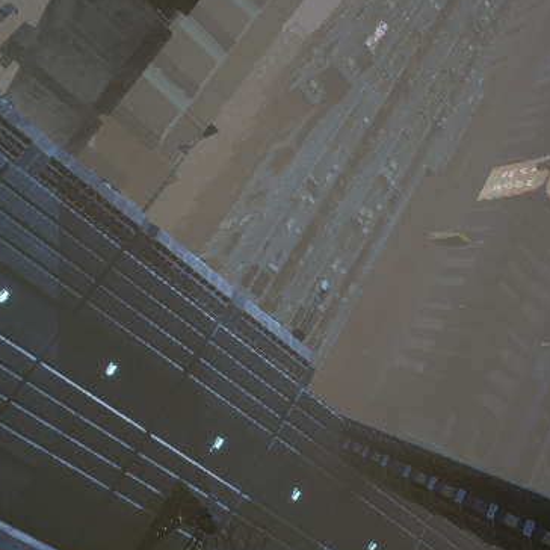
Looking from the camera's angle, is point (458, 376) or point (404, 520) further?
point (458, 376)

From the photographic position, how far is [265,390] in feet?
82.5

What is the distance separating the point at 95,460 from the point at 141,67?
18.2 m

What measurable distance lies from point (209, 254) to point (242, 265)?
8.88 metres

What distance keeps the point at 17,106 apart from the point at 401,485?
27.8m

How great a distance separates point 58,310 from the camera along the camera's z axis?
64.9 feet

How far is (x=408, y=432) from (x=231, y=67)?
41.0m

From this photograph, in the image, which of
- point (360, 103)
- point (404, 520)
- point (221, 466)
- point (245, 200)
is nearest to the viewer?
point (221, 466)

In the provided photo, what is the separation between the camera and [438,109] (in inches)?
2090

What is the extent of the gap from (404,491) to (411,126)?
3757 centimetres

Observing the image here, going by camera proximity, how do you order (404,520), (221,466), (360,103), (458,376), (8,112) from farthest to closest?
(458,376) > (360,103) > (404,520) > (221,466) > (8,112)

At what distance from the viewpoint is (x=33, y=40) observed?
2125 cm

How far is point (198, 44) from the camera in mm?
41410

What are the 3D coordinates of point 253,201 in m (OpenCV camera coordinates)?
(-2.67, -8.00, 52.22)

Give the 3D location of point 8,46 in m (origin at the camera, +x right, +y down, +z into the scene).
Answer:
(-13.09, -11.27, 21.35)

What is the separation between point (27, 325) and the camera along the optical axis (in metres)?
19.1

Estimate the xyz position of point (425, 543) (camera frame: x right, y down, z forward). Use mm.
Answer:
(8428, 15643, 31247)

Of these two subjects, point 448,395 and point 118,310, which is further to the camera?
point 448,395

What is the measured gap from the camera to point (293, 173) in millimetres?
45834

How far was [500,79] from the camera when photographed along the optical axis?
7863 centimetres

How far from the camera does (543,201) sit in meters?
64.3

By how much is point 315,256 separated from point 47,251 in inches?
1175

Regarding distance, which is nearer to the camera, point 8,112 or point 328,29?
point 8,112
